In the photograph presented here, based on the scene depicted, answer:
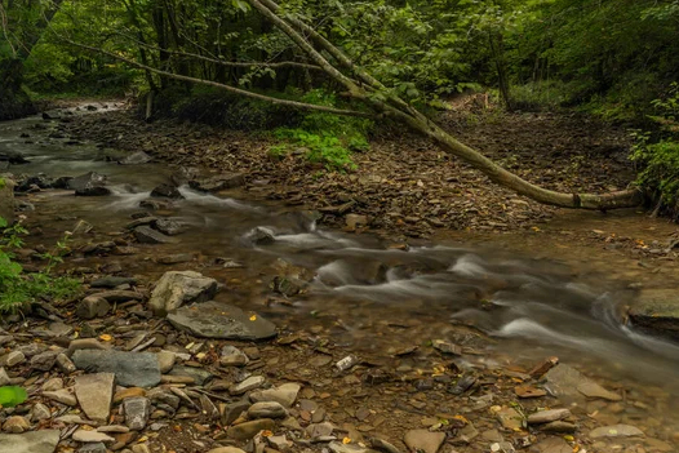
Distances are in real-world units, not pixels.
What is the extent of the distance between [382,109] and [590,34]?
781 centimetres

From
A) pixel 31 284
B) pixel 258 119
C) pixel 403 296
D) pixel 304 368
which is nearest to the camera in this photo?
pixel 304 368

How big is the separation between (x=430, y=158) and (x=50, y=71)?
32748 mm

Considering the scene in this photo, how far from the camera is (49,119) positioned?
26071mm

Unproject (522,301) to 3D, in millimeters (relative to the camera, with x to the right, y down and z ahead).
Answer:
(2254, 922, 5806)

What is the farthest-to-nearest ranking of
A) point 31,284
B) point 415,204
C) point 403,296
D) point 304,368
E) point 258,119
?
point 258,119 > point 415,204 > point 403,296 > point 31,284 > point 304,368

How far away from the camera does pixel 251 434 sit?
3.17 m

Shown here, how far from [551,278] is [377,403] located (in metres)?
3.82

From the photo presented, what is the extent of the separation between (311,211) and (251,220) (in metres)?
1.18

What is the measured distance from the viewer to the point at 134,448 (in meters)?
2.91

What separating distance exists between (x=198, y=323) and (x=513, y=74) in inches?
1196

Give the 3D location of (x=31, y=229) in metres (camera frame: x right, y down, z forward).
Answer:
(-5.02, 0.04, 7.81)

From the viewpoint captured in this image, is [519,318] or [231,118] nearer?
[519,318]

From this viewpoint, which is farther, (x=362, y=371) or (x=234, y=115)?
(x=234, y=115)

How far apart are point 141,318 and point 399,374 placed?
2624mm

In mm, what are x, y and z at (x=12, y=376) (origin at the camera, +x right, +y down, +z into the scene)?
(-2363, 1080, 3484)

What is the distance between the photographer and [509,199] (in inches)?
385

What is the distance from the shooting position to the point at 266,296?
5634 millimetres

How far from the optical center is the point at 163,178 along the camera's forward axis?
1232 centimetres

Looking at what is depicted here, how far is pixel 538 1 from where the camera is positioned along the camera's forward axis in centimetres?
580

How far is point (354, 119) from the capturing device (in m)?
14.9

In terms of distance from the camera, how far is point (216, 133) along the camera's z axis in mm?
16397

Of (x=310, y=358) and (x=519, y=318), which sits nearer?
(x=310, y=358)
